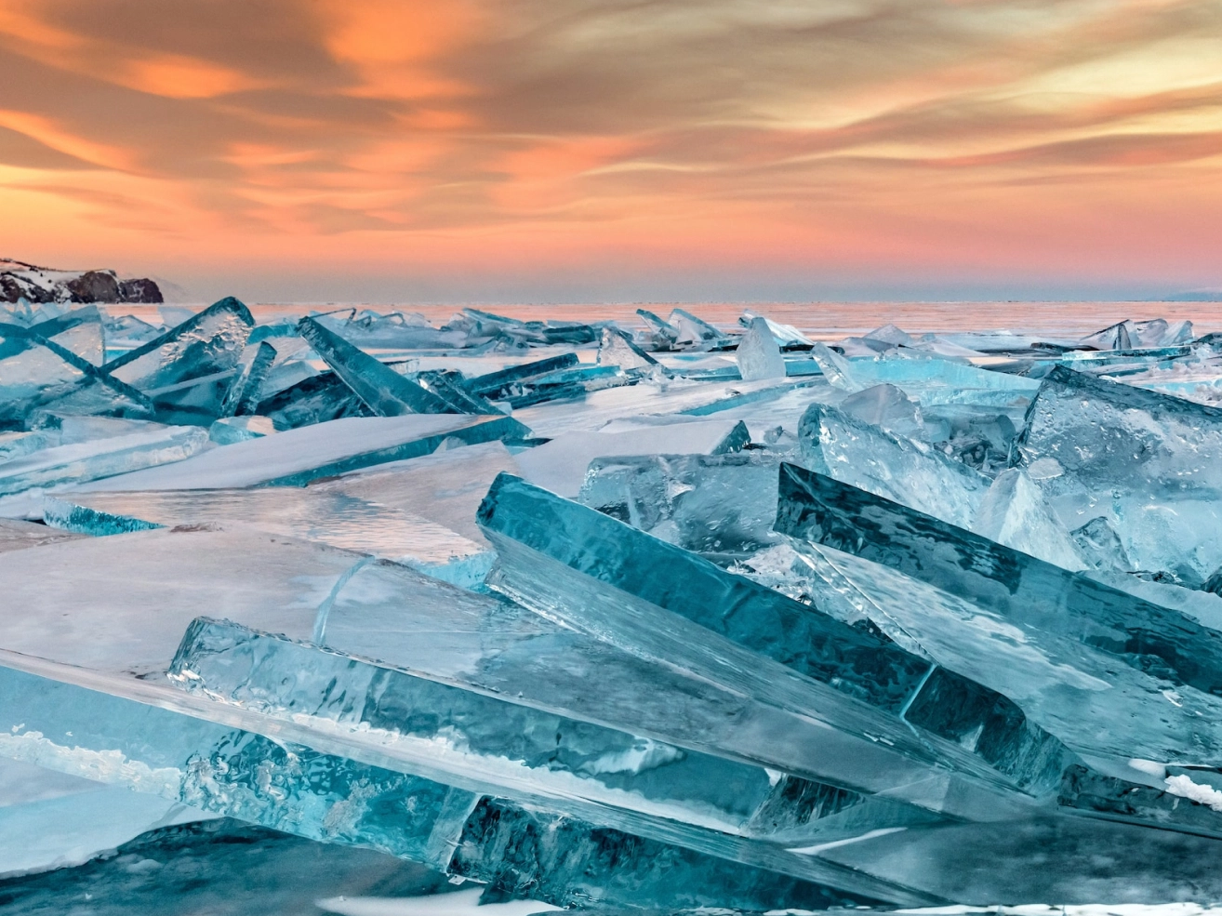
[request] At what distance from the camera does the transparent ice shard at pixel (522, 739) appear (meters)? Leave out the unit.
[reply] 2.38
